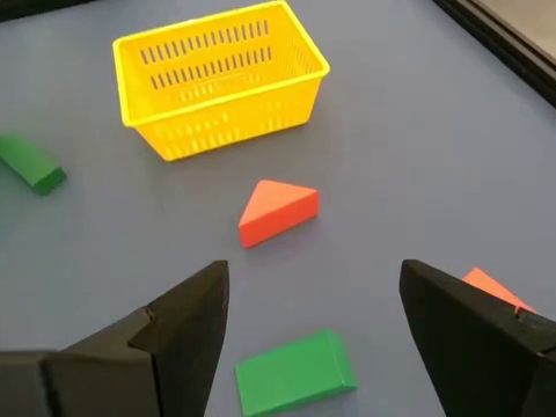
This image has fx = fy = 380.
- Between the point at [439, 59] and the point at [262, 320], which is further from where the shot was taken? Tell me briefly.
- It's the point at [439, 59].
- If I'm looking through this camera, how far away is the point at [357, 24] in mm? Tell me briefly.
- Estimated at 398 mm.
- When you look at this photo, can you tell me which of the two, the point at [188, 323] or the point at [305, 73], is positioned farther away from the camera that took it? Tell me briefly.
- Probably the point at [305, 73].
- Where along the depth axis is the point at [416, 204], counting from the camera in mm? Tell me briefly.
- 270 mm from the camera.
